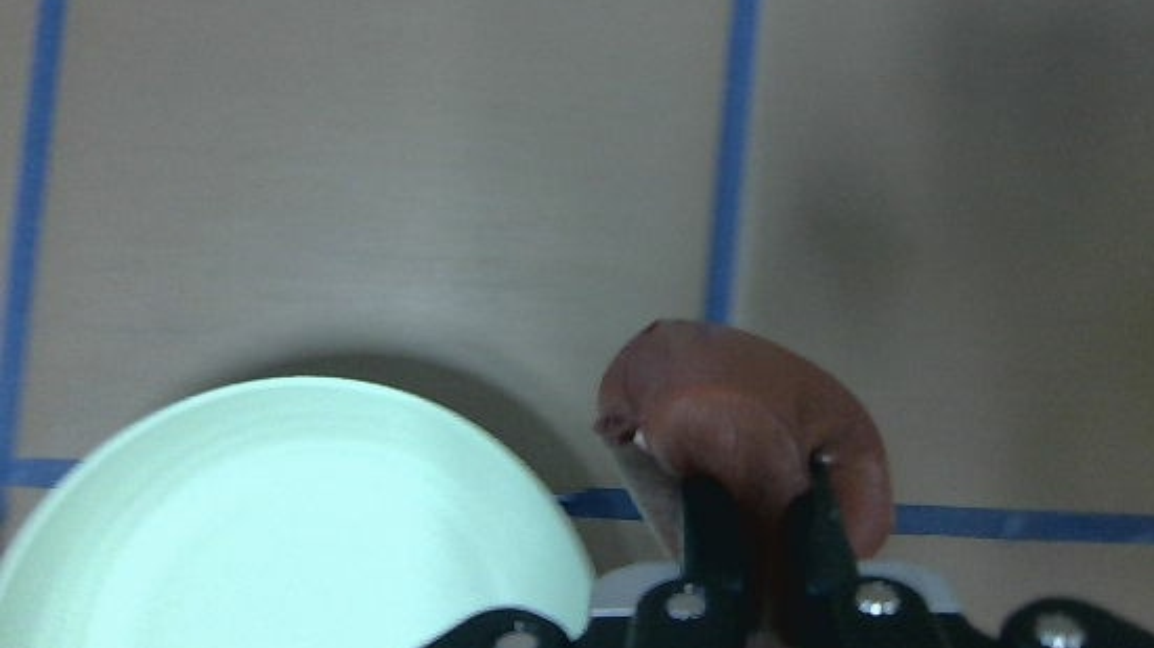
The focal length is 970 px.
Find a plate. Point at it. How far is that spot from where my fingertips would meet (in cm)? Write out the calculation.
Where the fingertips would meet: at (752, 528), depth: about 16.0 cm
Plate: at (278, 527), depth: about 32.3 cm
Ahead = object depth - fingertip depth = 32.3 - 16.0 = 16.3 cm
Right of the fingertips: about -14.5 cm
Down from the fingertips: about 5.8 cm
Straight-line distance = sqrt(ahead^2 + right^2 + down^2) = sqrt(16.3^2 + (-14.5)^2 + 5.8^2) = 22.6 cm
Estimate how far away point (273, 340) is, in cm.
33.2
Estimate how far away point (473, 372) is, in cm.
33.1
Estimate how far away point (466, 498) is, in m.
0.319
